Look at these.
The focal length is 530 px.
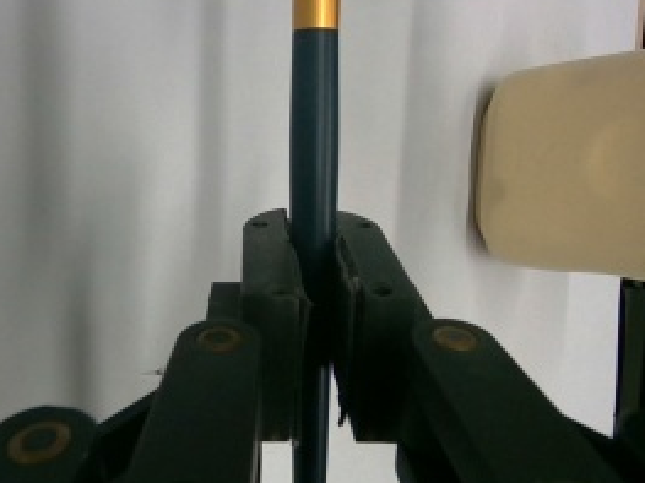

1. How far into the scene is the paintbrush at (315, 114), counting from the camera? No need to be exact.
3 inches
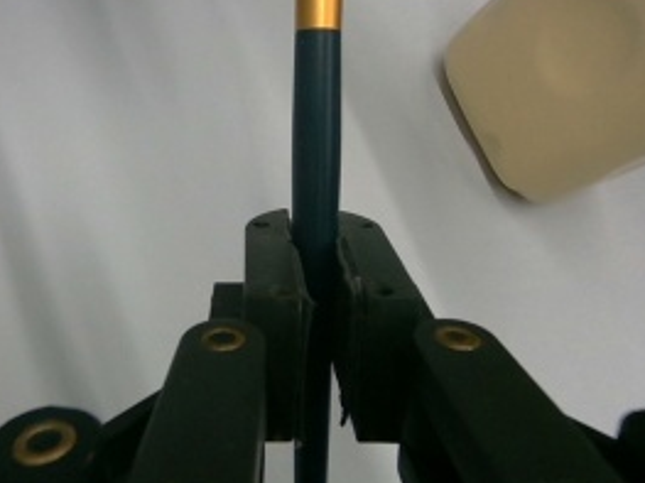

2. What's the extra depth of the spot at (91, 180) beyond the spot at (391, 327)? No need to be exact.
3 inches
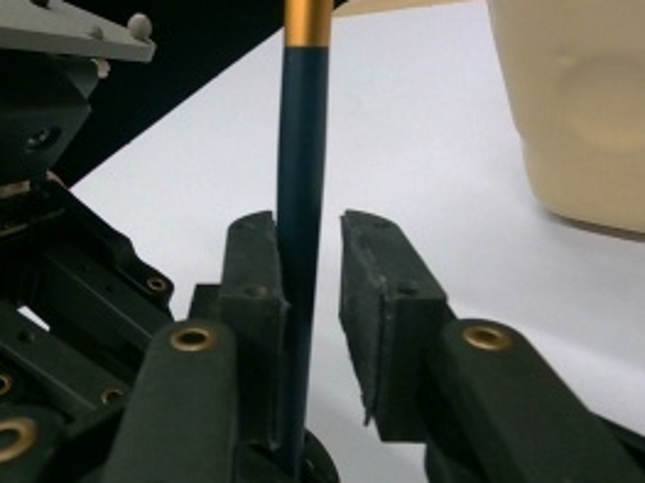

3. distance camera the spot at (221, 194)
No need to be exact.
14 inches
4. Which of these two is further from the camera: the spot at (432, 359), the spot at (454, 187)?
the spot at (454, 187)
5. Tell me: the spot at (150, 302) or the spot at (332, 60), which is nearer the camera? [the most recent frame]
the spot at (150, 302)
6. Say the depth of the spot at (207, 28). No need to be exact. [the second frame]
8 inches
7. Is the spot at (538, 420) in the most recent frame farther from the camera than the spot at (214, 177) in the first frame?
no
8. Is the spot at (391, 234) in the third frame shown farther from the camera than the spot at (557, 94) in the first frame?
no
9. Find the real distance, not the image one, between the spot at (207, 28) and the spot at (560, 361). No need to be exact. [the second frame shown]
7 inches
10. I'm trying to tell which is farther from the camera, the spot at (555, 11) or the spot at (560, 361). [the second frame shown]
the spot at (560, 361)
